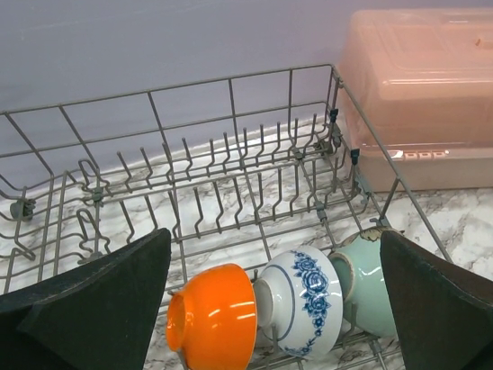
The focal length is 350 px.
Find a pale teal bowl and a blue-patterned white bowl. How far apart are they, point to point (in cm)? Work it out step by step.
Pale teal bowl: pixel (356, 264), depth ≈ 35.4 cm
Blue-patterned white bowl: pixel (297, 288), depth ≈ 33.5 cm
Gap across the image ≈ 6.3 cm
Depth gap = 35.4 - 33.5 = 1.9 cm
Straight-line distance = √(gap across the image² + depth gap²) = √(6.3² + 1.9²) = 6.6 cm
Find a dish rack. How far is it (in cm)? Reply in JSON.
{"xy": [274, 183], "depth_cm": 58.3}
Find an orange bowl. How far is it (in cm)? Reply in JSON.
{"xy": [212, 327], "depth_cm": 31.7}
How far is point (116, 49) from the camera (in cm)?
44.9
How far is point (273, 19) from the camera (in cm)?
49.3
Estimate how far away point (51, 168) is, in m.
0.542
